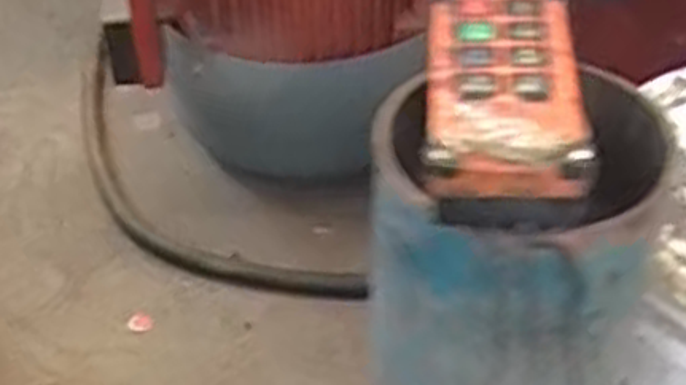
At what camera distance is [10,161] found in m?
1.23

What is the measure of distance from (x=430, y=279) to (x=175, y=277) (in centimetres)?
58.7

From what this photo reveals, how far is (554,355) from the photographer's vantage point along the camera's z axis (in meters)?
0.56

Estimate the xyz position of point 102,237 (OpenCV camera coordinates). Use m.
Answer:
(-0.260, 0.049, 1.131)

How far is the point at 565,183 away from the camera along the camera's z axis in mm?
495

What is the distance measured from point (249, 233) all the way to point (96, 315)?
19.7 centimetres

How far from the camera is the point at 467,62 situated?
55.8cm

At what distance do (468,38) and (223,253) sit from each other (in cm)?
60.1

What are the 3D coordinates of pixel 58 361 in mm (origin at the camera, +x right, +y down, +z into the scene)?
(-278, 165, 1005)

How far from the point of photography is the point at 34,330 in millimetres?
1036

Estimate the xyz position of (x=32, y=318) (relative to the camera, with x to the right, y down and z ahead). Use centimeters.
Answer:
(-31.5, 12.8, 105.0)

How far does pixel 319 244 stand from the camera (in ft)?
3.72

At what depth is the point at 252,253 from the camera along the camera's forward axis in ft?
3.69

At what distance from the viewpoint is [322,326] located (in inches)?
40.96

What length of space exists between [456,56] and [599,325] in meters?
0.16

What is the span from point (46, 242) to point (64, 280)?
0.183ft

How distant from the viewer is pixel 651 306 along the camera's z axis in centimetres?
64.4

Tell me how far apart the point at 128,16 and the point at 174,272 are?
26.9 centimetres
